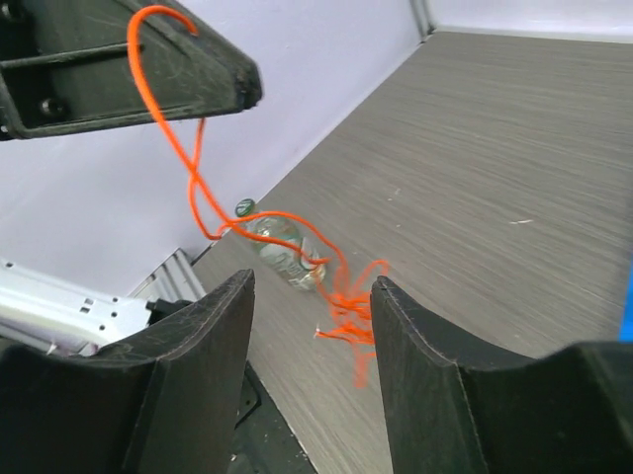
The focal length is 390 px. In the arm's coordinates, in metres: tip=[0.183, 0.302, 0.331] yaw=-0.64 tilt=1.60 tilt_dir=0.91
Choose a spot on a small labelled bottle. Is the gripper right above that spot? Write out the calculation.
Small labelled bottle: at (282, 259)
Spot straight below the gripper: (475, 456)
Offset right in the picture ≈ -0.169 m
Offset up in the picture ≈ 0.230 m
Picture right, in the arm's axes = (cos(yaw), sin(yaw)) = (cos(-0.64), sin(-0.64)) = (0.802, -0.597)
Picture up, in the arm's axes = (-sin(yaw), cos(yaw)) = (0.597, 0.802)
Move = offset right * picture right + offset up * picture up = -0.169 * (0.802, -0.597) + 0.230 * (0.597, 0.802) = (0.002, 0.285) m
Target = tip + move = (0.183, 0.302) + (0.002, 0.285) = (0.185, 0.587) m
Length of the move = sqrt(0.002^2 + 0.285^2) = 0.285 m
Lined up (within 0.02 m)? 0.285 >= 0.02, so no
